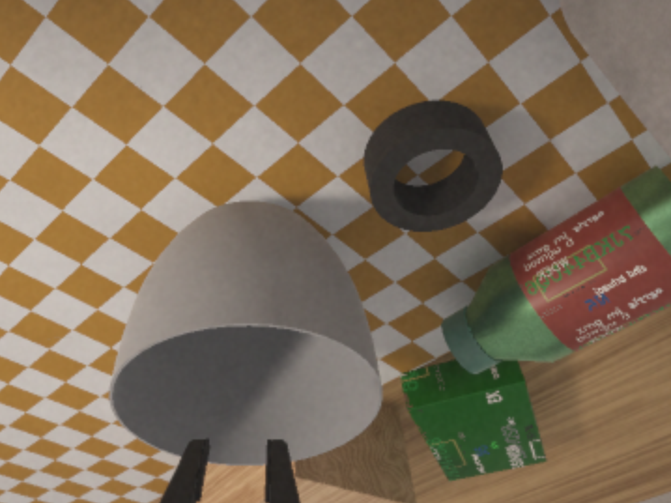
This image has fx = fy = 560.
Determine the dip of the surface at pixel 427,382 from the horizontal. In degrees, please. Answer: Approx. 90°.
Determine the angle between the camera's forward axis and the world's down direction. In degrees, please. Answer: Approx. 46°.
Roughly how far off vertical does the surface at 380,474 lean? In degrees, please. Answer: Approx. 0°.
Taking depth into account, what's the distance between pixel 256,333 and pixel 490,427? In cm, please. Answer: Approx. 16.2 cm.
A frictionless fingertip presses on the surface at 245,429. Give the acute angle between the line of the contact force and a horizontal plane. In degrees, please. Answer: Approx. 2°.
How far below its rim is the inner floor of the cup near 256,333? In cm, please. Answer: Approx. 7.2 cm.
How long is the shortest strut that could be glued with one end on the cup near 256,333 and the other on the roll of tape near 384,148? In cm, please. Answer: Approx. 2.4 cm.
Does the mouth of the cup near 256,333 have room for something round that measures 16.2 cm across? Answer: No.
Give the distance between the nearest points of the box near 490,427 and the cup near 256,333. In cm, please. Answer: Approx. 8.9 cm.
